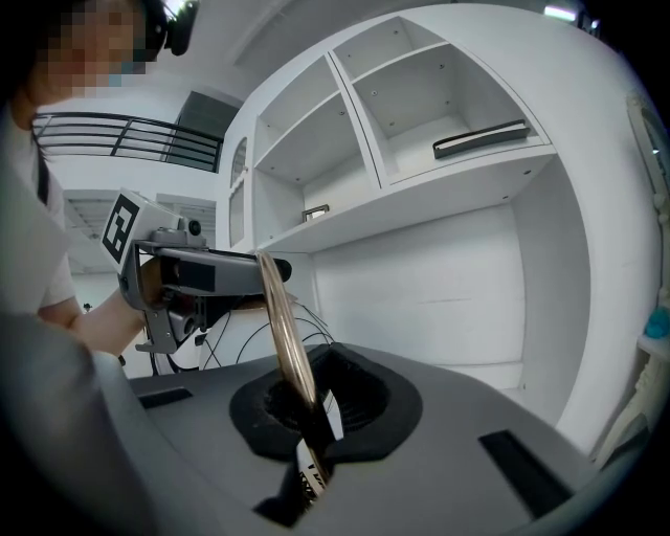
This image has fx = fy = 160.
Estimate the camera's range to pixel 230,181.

That's 62.5 cm.

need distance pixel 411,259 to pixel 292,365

Approximately 44.8 cm.

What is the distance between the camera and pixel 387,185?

It's roughly 22.9 cm from the lens.

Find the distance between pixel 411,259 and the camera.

Roughly 43.6 cm from the viewpoint.

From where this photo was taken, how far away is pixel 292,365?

It's roughly 6.7 cm from the lens.

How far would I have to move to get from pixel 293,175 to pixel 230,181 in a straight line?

Around 33.2 cm.

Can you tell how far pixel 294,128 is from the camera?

Pixel 294,128 sits about 36.4 cm away.

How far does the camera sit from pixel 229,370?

Roughly 6.5 cm from the viewpoint.

